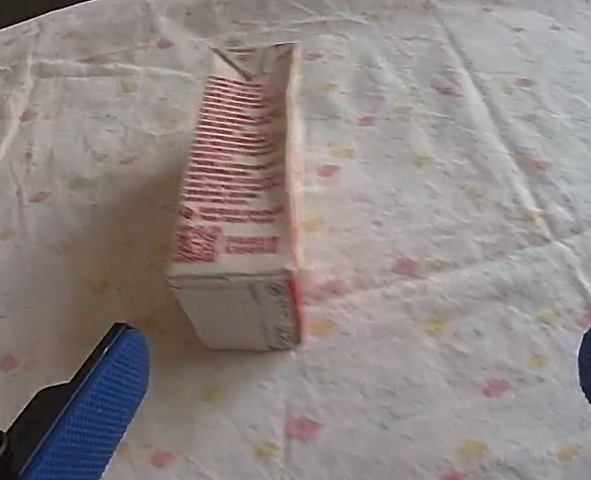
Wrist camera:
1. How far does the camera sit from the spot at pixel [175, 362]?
7.4 inches
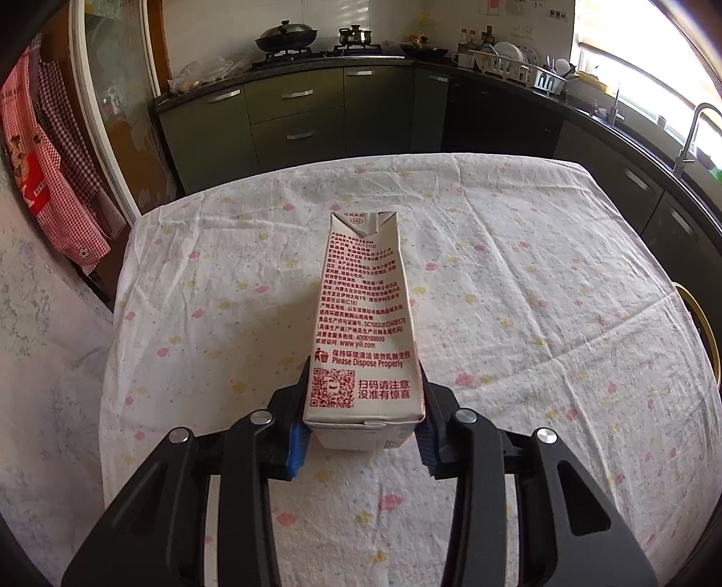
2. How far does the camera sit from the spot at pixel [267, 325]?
6.4 inches
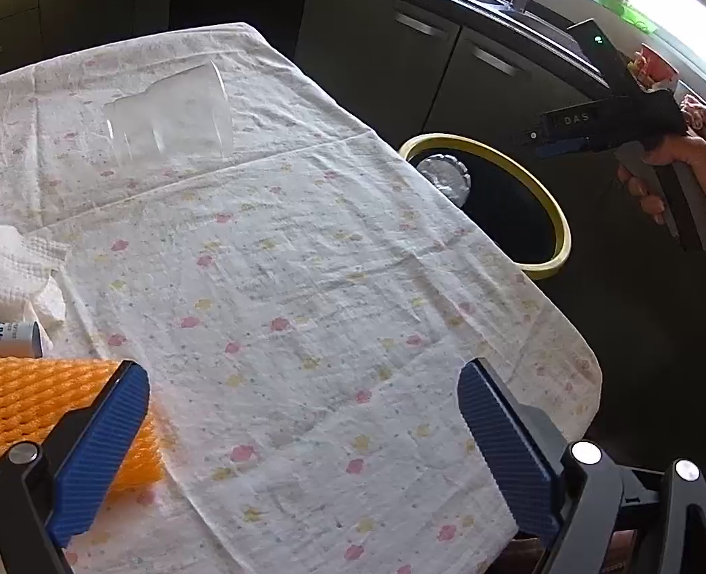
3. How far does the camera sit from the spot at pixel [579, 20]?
36.2 inches
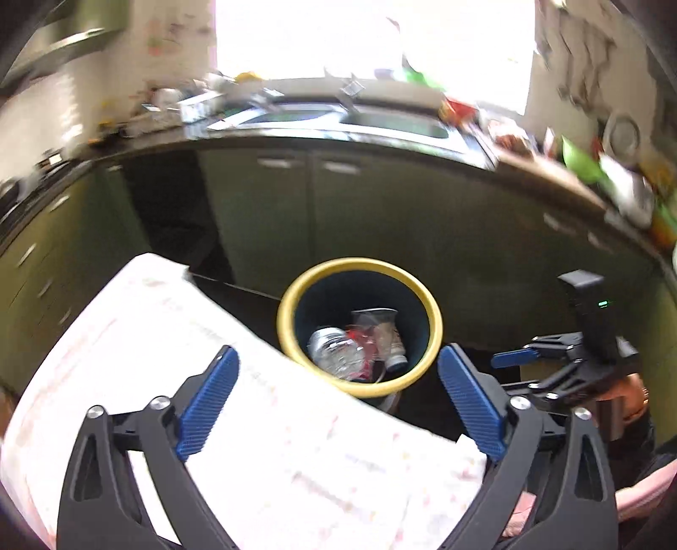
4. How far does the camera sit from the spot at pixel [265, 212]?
31.0 inches
